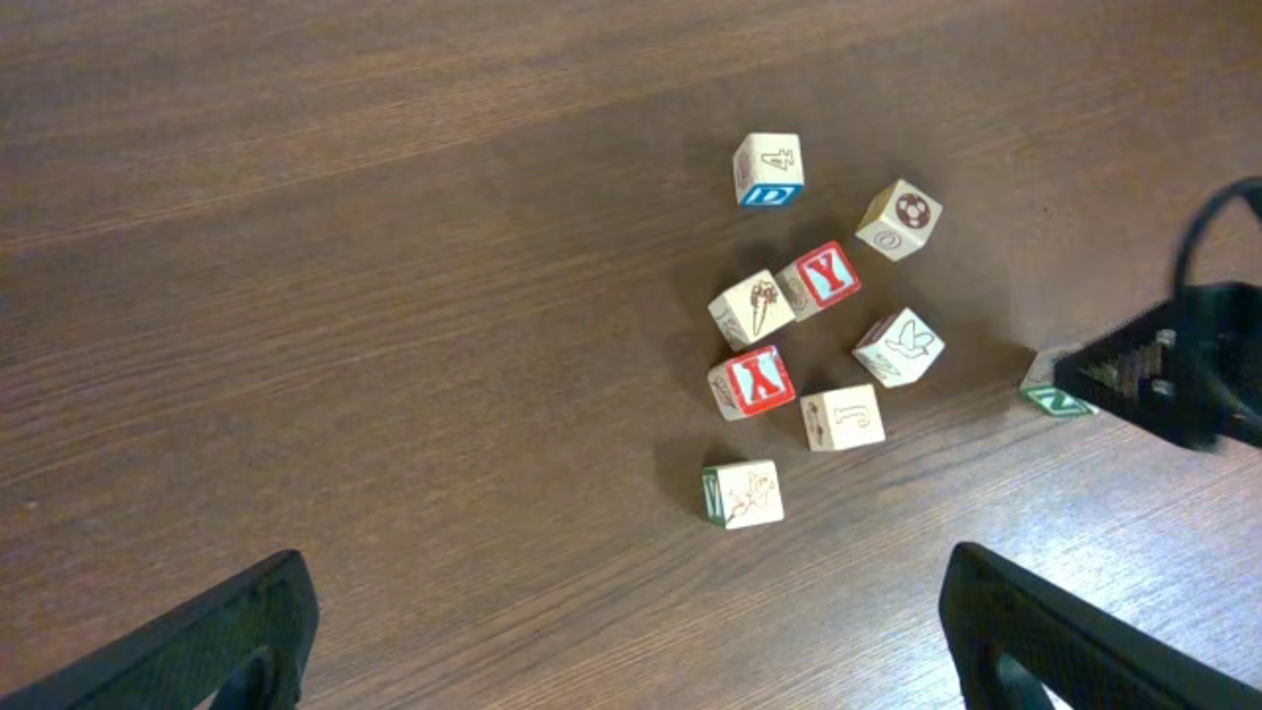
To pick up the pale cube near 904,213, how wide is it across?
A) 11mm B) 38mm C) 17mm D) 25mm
B
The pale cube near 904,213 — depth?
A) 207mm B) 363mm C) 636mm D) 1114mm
B
